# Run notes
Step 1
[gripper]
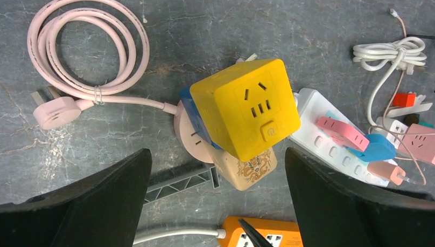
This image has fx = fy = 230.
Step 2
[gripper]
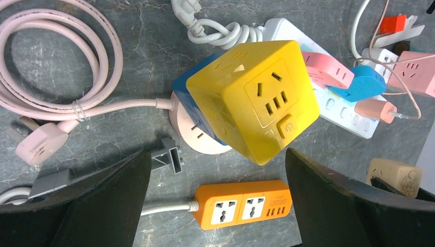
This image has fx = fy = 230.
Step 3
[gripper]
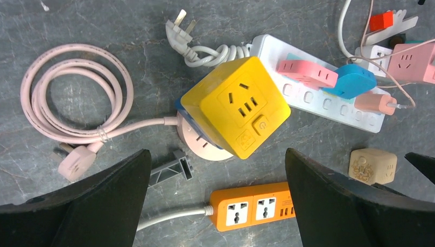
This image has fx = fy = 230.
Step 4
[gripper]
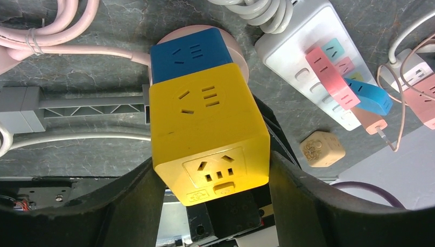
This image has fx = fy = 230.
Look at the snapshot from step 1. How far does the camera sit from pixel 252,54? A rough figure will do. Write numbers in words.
Twelve inches
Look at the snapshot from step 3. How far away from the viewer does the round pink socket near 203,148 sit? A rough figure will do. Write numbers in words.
Twelve inches
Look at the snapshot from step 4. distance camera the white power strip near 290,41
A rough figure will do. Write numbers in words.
Nine inches
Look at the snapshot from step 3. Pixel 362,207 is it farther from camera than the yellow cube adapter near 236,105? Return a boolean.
False
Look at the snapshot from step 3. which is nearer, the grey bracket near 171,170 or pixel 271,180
The grey bracket near 171,170
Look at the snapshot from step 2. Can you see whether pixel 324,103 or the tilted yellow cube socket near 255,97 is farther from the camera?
Pixel 324,103
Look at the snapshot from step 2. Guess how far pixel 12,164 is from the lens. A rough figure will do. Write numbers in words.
Eight inches
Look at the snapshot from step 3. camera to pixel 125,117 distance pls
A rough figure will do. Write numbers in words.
Ten inches
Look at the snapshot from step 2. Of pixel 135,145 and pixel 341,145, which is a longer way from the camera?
Pixel 341,145
